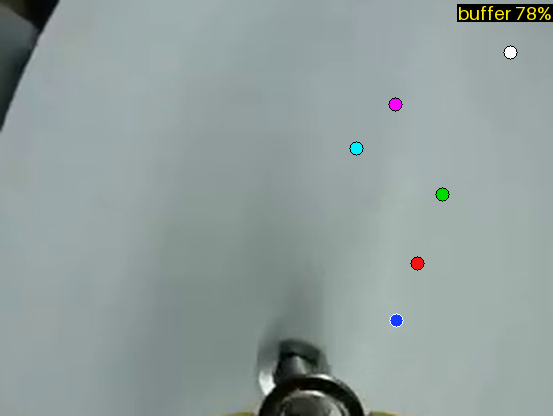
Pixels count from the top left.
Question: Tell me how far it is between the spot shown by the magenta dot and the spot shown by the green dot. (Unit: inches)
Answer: 2.4 inches

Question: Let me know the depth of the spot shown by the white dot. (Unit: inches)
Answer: 9.2 inches

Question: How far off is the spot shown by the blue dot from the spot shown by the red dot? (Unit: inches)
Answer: 1.3 inches

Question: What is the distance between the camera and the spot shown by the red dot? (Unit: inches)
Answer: 8.1 inches

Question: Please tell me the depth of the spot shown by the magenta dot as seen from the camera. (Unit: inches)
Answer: 8.7 inches

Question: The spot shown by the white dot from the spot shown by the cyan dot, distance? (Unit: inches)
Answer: 6.0 inches

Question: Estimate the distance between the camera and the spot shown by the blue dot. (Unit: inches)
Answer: 7.9 inches

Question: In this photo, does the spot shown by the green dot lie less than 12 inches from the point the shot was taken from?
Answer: yep

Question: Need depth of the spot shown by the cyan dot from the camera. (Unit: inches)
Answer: 8.5 inches

